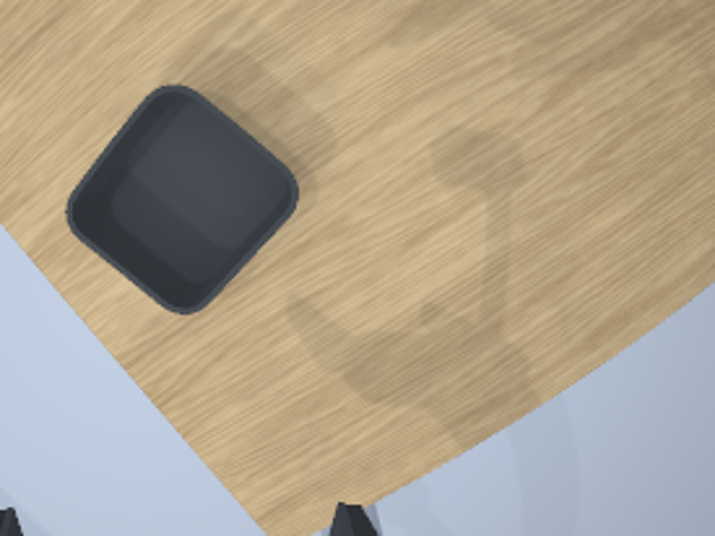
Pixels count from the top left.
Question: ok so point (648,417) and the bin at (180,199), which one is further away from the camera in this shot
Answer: point (648,417)

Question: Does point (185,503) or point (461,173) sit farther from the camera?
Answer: point (185,503)

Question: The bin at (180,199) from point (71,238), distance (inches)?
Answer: 4.1

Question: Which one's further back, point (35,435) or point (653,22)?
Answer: point (35,435)

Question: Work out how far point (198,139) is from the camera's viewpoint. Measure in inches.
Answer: 16.8

